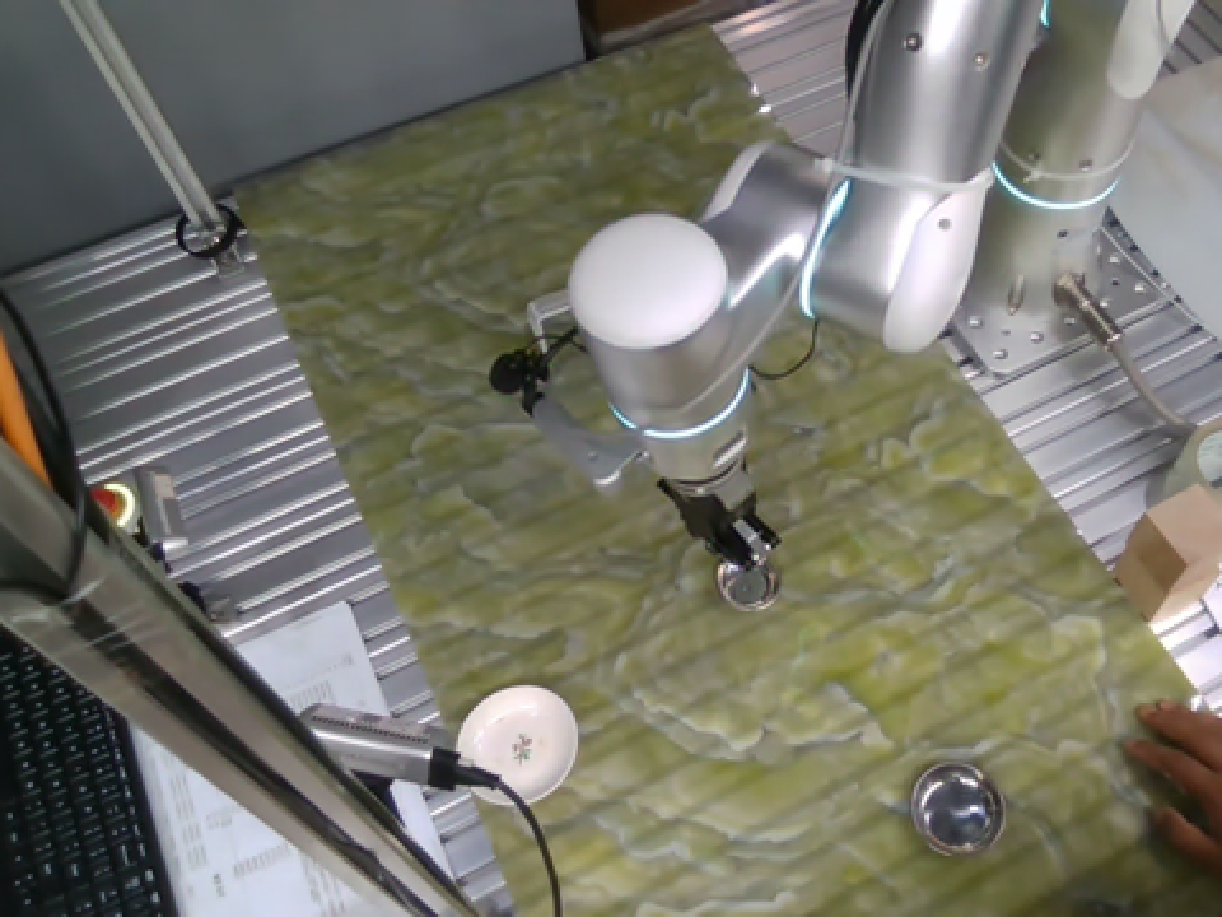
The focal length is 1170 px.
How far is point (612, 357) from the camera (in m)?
0.709
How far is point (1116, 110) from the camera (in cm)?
101.7
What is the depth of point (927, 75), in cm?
66.0
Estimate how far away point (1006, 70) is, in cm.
66.9
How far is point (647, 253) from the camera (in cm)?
66.1
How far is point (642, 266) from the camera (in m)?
0.659
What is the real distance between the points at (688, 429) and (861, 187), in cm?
19.6
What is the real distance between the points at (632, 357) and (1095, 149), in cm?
55.7
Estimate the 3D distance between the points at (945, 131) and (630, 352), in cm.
22.4
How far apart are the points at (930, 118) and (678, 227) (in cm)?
15.7
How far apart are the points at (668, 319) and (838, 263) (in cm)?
12.4
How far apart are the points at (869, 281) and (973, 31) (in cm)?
15.7
